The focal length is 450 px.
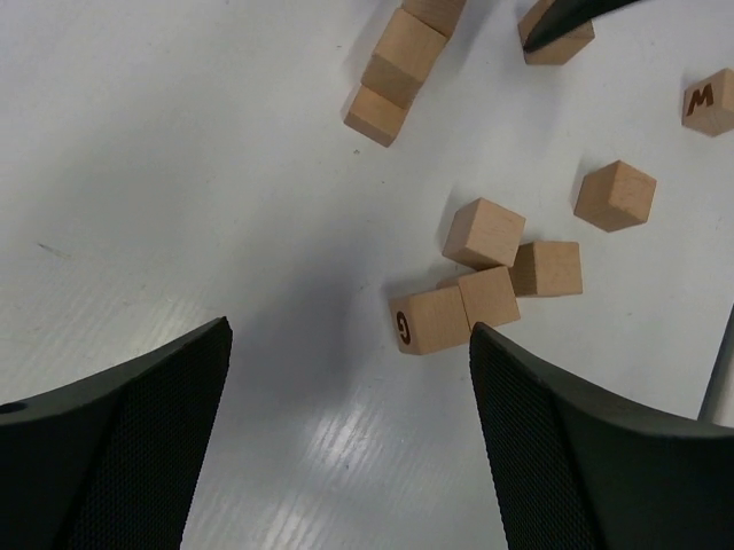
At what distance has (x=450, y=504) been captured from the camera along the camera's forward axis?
0.24 meters

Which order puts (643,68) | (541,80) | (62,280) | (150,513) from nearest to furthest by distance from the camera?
(150,513) < (62,280) < (541,80) < (643,68)

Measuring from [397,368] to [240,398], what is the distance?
0.275ft

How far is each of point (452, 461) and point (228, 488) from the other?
119 mm

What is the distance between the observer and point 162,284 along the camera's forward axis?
0.724 feet

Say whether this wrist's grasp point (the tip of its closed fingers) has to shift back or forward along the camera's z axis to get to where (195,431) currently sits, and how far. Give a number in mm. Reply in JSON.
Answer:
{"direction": "back", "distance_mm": 27}

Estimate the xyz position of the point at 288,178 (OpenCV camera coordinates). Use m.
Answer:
(-0.042, -0.054, 0.244)

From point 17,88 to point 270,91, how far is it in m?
0.12

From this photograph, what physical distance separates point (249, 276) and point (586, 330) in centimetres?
20.7

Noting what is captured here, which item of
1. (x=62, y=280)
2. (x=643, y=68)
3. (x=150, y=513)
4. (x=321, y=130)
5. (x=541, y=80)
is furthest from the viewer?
(x=643, y=68)

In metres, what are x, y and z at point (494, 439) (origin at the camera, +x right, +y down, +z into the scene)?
(0.035, 0.044, 0.121)

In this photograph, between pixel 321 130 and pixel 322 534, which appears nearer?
pixel 322 534

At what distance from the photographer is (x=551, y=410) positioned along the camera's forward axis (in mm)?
85

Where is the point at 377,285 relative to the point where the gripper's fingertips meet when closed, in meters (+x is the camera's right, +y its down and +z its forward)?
(0.013, -0.013, 0.100)

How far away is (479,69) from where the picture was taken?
283mm

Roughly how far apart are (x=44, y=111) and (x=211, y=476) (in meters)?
0.20

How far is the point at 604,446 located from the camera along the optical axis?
66 mm

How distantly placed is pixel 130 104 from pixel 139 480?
201 mm

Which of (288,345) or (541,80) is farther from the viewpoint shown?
(541,80)

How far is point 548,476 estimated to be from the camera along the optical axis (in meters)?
0.09

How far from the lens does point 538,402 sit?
91mm

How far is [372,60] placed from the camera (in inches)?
8.80

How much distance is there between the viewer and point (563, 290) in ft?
0.81

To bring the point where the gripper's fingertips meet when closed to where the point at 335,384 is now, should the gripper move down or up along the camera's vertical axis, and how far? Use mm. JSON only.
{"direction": "down", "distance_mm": 38}

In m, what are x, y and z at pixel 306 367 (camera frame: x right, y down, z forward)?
(-0.030, 0.047, 0.234)

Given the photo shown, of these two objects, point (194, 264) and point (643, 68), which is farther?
point (643, 68)

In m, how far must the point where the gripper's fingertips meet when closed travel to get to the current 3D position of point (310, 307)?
0.09
